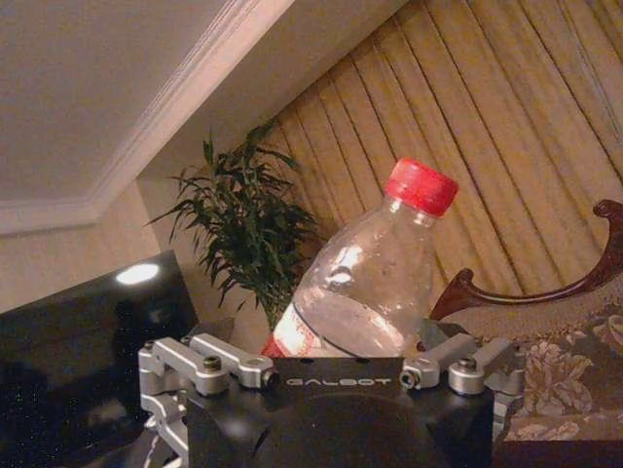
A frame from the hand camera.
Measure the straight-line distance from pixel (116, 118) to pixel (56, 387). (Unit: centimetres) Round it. Straight-line distance, pixel (116, 118) to pixel (56, 387): 158 cm.
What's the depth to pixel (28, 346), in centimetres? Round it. Pixel (28, 346) lies at roughly 204 cm from the camera.
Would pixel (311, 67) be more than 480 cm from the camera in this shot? No.
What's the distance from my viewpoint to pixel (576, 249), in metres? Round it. From the lens, pixel (576, 249) is about 1.84 m away.
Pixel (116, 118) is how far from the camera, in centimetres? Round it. The z-distance from the camera to pixel (116, 118) is 234 cm.
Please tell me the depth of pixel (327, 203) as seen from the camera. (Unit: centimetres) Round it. The camera is separated from pixel (327, 203) by 268 cm.
